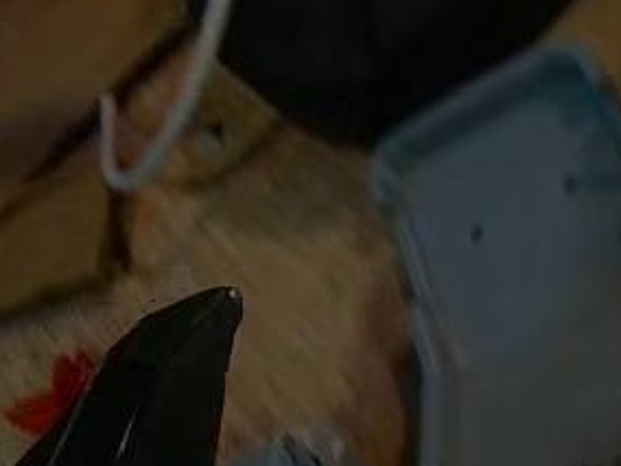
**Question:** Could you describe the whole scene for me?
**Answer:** A black gripper finger reaches up from the lower left over a light brown, wood-like surface, with something bright red beside it. On the right is a grey-blue tray-like object with two small dark spots, and at the top are a large dark object and a curved white strand that looks like a cable. Brown shapes with dark gaps between them fill the left side, and part of a pale greyish object shows at the bottom edge.

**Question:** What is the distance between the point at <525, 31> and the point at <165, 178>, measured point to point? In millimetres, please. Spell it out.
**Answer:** One hundred one millimetres.

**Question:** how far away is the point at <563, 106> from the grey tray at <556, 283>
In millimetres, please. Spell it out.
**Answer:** Thirty-four millimetres.

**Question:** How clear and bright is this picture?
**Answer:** Dim and blurry.

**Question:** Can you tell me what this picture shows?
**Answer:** It is a dim, blurry close-up of a black gripper finger over a light brown surface, with a grey-blue tray-like object, a white cable-like object, a dark rounded object and something red around it.

